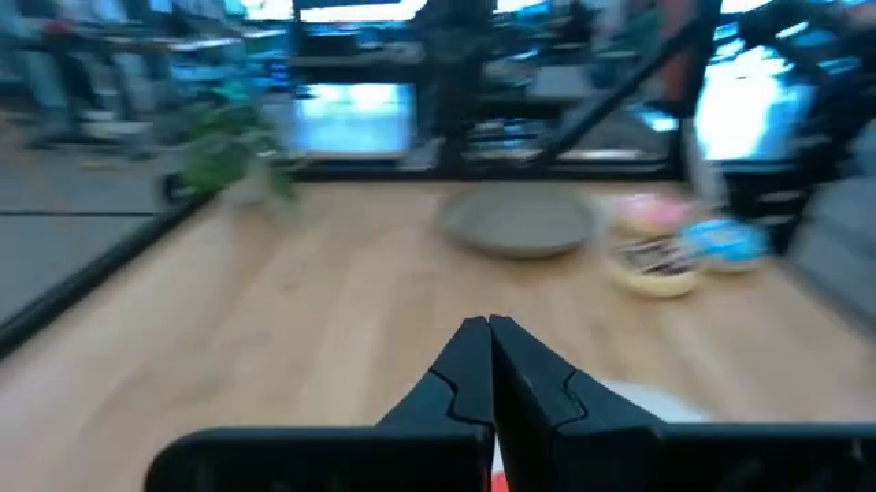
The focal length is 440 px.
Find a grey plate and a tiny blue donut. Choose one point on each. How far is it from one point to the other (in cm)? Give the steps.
Grey plate: pixel (522, 220), depth ~ 57.1 cm
Tiny blue donut: pixel (728, 241), depth ~ 46.4 cm
Difference across the image ~ 20.2 cm
Depth difference = 57.1 - 46.4 = 10.7 cm
Straight-line distance = sqrt(difference across the image**2 + depth difference**2) = sqrt(20.2**2 + 10.7**2) = 22.9 cm
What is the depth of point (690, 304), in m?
0.406
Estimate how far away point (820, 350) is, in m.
0.351
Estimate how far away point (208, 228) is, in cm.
56.3
